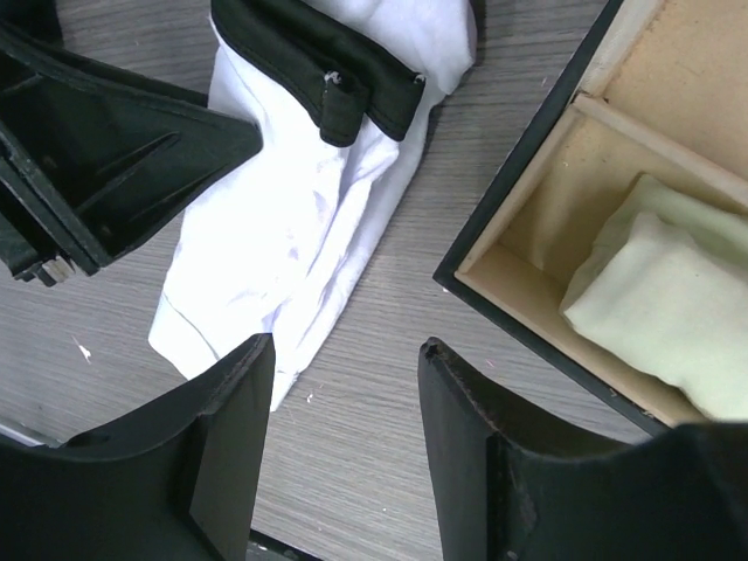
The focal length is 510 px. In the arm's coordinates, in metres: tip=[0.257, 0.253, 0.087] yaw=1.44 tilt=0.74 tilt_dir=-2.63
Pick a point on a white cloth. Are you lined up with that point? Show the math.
White cloth: pixel (742, 341)
Where the gripper would land if it went straight down: (432, 280)
Error right in the image ≈ 0.098 m
Error up in the image ≈ 0.012 m, after correcting for the viewing angle (in raw pixels, the point is below the landing spot)
Image right, in the arm's axes = (cos(yaw), sin(yaw)) = (cos(1.44), sin(1.44)) = (0.130, 0.991)
Image up, in the arm's axes = (-sin(yaw), cos(yaw)) = (-0.991, 0.130)
Move = error right * image right + error up * image up = 0.098 * (0.130, 0.991) + 0.012 * (-0.991, 0.130) = (0.001, 0.099) m
Goal = tip + move = (0.257, 0.253) + (0.001, 0.099) = (0.258, 0.352) m
Length of the move = sqrt(0.001^2 + 0.099^2) = 0.099 m
Lined up (within 0.02 m)? 0.099 >= 0.02, so no
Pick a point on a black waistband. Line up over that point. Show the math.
Black waistband: pixel (350, 82)
Where the gripper would land if it went straight down: (432, 280)
Error right in the image ≈ -0.016 m
Error up in the image ≈ 0.077 m
Image right, in the arm's axes = (cos(yaw), sin(yaw)) = (cos(1.44), sin(1.44)) = (0.130, 0.991)
Image up, in the arm's axes = (-sin(yaw), cos(yaw)) = (-0.991, 0.130)
Move = error right * image right + error up * image up = -0.016 * (0.130, 0.991) + 0.077 * (-0.991, 0.130) = (-0.078, -0.006) m
Goal = tip + move = (0.257, 0.253) + (-0.078, -0.006) = (0.179, 0.247) m
Length of the move = sqrt((-0.078)^2 + (-0.006)^2) = 0.078 m
Already lined up (within 0.02 m)? 0.078 >= 0.02, so no
